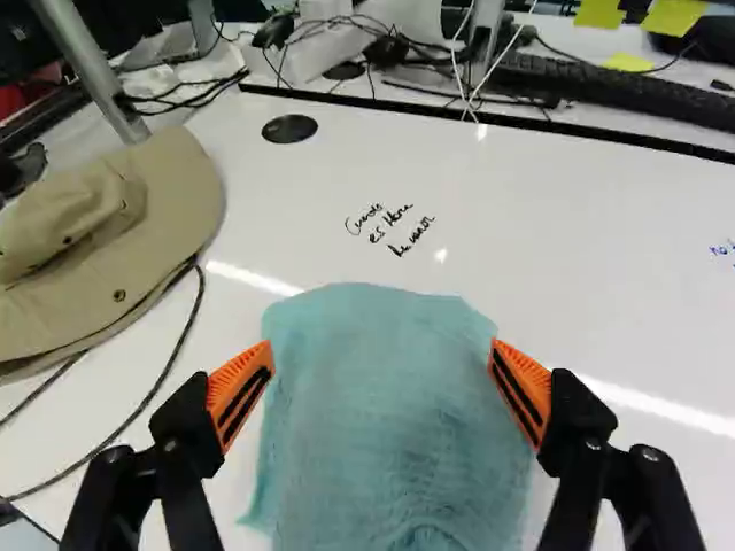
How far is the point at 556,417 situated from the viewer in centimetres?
11.3

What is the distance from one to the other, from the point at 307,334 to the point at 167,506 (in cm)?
12.2

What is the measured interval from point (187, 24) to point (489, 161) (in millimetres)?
1132

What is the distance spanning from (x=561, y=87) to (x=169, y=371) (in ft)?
2.093

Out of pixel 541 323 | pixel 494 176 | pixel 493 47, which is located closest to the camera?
pixel 541 323

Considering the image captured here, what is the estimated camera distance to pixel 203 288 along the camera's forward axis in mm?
264

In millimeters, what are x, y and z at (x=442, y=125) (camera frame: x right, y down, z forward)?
(99, -247, 420)

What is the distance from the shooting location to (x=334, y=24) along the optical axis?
0.527 meters

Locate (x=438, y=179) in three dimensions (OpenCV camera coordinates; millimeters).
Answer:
(77, -136, 350)

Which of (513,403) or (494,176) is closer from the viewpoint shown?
(513,403)

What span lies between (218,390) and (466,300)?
0.665ft

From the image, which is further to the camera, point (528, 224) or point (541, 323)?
point (528, 224)

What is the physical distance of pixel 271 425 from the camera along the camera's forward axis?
191mm

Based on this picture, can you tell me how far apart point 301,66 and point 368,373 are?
564 mm

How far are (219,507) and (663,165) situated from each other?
59.8 cm

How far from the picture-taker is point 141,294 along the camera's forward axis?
0.247 metres

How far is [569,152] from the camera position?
0.377 meters

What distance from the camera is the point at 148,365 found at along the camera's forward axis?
223mm

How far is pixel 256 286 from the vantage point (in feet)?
0.868

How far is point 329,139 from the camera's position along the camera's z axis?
16.01 inches

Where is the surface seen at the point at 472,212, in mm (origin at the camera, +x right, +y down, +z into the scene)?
(109, -84, 315)

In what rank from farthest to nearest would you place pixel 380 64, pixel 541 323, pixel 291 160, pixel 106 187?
pixel 380 64, pixel 291 160, pixel 106 187, pixel 541 323

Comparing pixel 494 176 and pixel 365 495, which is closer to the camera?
pixel 365 495
